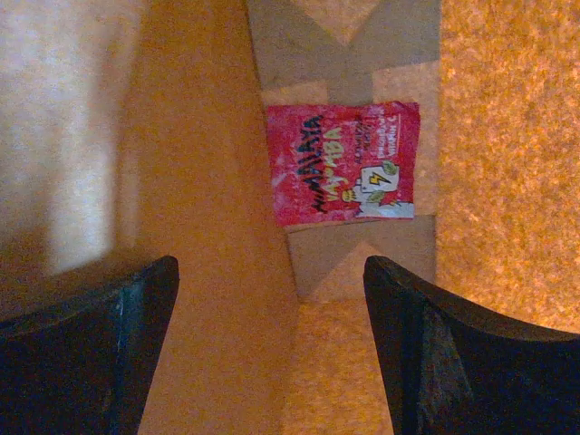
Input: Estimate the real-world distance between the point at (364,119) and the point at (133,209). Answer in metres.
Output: about 0.163 meters
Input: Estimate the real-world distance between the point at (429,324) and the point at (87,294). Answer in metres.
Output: about 0.089 meters
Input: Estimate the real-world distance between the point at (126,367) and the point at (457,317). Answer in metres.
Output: about 0.088 meters
